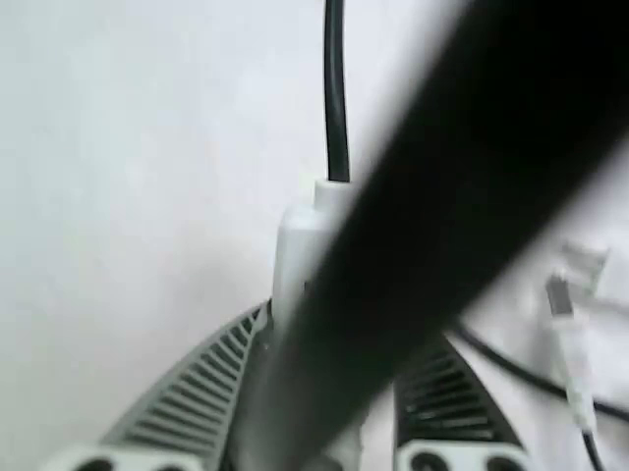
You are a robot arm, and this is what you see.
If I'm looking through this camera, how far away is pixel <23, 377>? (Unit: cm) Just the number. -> 21.5
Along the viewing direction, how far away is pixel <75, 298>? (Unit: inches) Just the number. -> 8.6
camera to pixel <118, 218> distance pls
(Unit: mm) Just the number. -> 221
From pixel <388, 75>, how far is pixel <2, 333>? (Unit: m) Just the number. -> 0.229
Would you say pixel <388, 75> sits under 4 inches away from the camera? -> no
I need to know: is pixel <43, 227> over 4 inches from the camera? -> yes
